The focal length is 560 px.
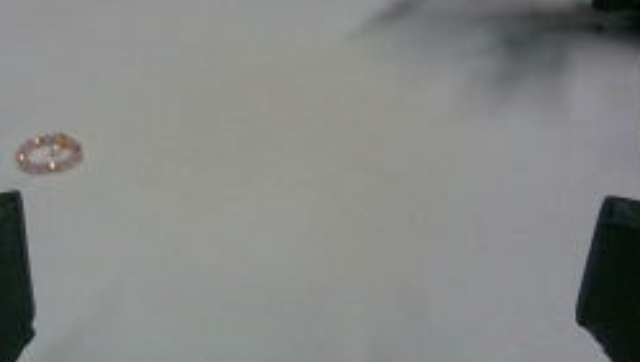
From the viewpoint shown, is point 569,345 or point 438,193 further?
point 438,193

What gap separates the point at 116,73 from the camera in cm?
29.6

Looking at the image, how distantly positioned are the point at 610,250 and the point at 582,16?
0.42 m

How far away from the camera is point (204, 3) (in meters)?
0.38

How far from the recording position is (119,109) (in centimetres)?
26.9

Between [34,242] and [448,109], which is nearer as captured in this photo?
[34,242]

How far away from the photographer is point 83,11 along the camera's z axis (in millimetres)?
352

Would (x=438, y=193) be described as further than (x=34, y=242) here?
Yes

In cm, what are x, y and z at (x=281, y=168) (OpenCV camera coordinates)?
(-1.8, -0.6, 24.9)

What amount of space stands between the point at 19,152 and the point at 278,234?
121mm

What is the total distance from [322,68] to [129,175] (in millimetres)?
144

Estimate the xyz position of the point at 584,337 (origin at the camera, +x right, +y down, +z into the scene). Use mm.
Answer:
(89, 53, 200)

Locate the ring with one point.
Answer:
(50, 152)

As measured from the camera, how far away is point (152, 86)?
0.950 feet

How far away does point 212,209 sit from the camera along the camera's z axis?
221 millimetres

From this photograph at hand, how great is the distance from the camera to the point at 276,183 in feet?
0.79

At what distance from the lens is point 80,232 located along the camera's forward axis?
0.658ft
